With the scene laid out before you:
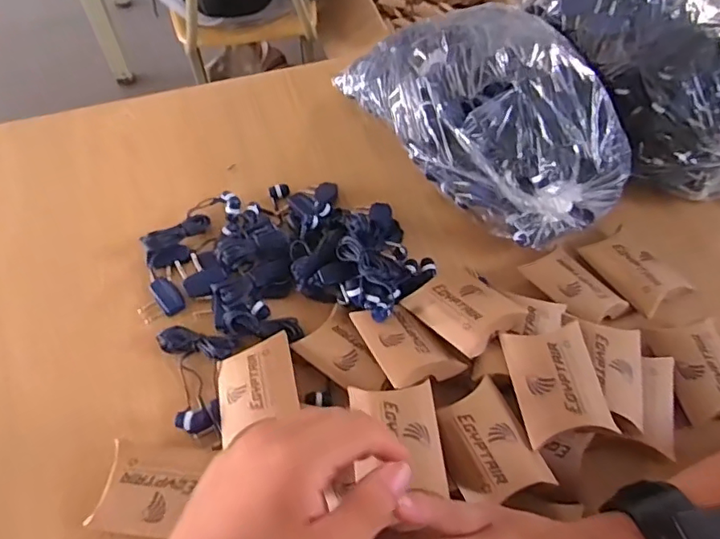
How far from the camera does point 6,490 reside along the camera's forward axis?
36.5cm

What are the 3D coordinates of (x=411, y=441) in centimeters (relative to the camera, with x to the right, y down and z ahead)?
(3.2, 10.6, 34.4)

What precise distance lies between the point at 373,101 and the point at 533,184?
191 millimetres

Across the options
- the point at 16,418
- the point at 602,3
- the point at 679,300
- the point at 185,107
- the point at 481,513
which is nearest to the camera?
the point at 481,513

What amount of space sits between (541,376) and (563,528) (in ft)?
0.336

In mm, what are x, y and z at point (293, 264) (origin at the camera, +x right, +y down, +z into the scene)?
(-52, -4, 438)

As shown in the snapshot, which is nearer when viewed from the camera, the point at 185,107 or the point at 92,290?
the point at 92,290

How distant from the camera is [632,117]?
19.33 inches

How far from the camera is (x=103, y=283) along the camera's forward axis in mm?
458

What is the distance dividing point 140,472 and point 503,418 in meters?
0.234

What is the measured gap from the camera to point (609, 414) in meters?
0.352

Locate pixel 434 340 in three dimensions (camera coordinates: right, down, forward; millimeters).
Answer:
(53, 51, 395)

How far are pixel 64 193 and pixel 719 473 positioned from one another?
0.571 meters

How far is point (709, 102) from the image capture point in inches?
17.85

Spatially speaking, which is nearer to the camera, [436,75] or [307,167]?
[436,75]

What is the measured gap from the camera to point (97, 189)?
53.6cm

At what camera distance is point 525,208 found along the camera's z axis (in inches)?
17.06

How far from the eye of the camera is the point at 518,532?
0.272 meters

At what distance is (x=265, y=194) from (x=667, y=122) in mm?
356

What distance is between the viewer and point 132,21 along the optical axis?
84.05 inches

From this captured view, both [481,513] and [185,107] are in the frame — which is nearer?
[481,513]

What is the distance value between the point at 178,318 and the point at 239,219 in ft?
0.331

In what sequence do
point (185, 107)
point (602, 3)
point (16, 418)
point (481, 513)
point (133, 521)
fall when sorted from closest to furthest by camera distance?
point (481, 513) → point (133, 521) → point (16, 418) → point (602, 3) → point (185, 107)
